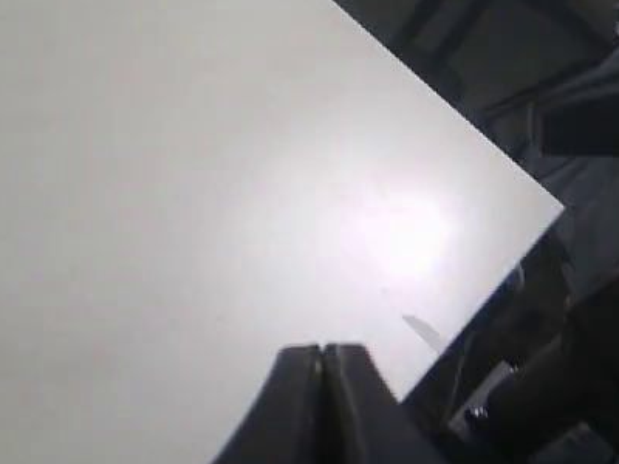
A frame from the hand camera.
- Tell me the distance between point (384,10) and point (5,444).
A. 170.7 cm B. 241.8 cm
- B.
- closer to camera: point (30,192) or point (581,110)?
A. point (581,110) B. point (30,192)
- A.
- I'm checking: point (5,444) further than 60 cm from the camera?
A. No B. Yes
- A.
